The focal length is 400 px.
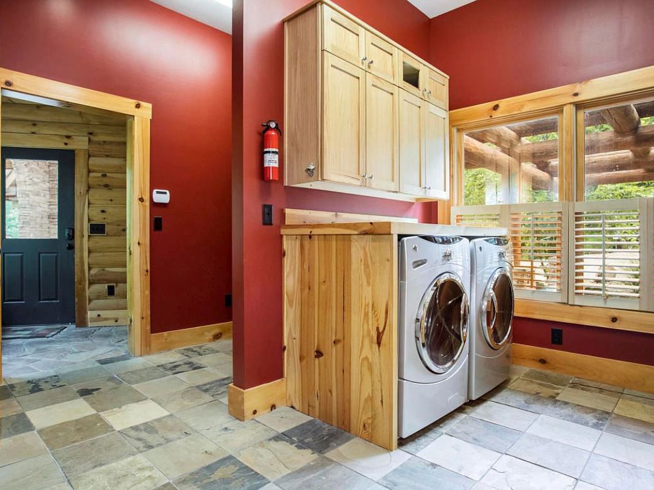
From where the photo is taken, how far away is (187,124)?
345 cm

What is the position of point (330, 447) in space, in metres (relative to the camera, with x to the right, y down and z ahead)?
(0.01, 0.91, 1.78)

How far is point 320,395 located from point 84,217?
11.7ft

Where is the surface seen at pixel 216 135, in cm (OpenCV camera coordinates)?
(-102, -101, 365)

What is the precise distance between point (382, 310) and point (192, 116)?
104 inches

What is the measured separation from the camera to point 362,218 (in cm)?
283

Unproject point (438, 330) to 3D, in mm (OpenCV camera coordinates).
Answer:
(556, 427, 1990)

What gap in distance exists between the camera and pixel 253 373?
6.91 ft

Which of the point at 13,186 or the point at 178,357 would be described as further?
the point at 13,186

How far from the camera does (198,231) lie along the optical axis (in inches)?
140

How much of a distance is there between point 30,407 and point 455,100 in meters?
3.67

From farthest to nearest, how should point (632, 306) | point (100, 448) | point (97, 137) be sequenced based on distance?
point (97, 137), point (632, 306), point (100, 448)

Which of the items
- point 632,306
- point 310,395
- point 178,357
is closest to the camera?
point 310,395

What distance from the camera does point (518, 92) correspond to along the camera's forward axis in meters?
3.06

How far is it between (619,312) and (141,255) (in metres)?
3.45

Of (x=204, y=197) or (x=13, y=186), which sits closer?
(x=204, y=197)

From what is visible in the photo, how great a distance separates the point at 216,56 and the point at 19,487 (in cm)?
340

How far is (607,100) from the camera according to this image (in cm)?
270

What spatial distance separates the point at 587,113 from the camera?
9.25 ft

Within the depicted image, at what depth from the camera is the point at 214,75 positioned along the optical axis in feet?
11.9

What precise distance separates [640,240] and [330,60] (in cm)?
221

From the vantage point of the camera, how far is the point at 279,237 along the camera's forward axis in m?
2.24

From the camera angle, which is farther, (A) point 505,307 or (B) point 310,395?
(A) point 505,307
